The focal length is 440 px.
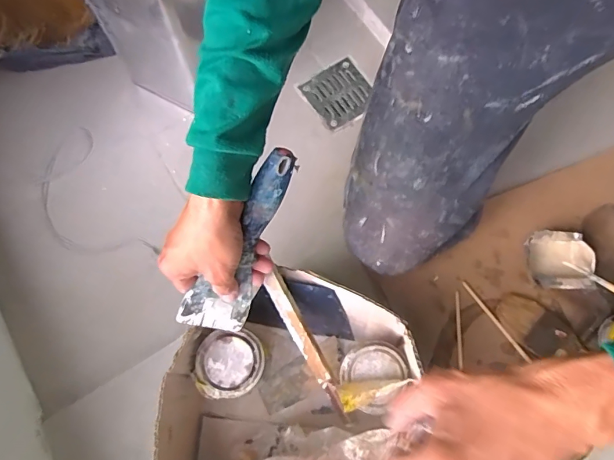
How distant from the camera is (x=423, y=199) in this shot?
44.8cm

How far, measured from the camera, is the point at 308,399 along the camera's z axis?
0.536 m

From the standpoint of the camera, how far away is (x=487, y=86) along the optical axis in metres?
0.385

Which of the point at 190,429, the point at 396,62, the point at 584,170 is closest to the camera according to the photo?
the point at 396,62

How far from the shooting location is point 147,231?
656 mm

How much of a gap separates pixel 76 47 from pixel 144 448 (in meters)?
0.621

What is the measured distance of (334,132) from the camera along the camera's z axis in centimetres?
69.3

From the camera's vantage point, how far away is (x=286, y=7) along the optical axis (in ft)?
1.131

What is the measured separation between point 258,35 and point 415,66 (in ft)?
0.512

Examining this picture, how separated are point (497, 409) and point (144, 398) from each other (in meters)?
0.471

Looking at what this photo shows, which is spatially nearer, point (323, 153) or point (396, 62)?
point (396, 62)

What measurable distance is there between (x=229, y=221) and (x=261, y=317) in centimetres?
22.0

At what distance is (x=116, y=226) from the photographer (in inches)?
25.76

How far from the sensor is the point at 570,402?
0.783 ft

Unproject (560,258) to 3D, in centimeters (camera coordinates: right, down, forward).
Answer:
(33.1, 3.7, 56.1)

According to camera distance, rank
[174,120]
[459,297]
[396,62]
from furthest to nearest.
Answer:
[174,120] → [459,297] → [396,62]

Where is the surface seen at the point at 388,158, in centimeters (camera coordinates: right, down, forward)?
(8.2, -7.2, 43.5)

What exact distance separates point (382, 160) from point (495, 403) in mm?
260

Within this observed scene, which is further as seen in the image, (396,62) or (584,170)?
(584,170)

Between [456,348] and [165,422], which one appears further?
[456,348]

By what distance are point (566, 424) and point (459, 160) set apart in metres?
0.261

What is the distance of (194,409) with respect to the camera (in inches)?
20.24

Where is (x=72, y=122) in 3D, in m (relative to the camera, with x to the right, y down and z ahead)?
(-0.367, -0.168, 0.702)
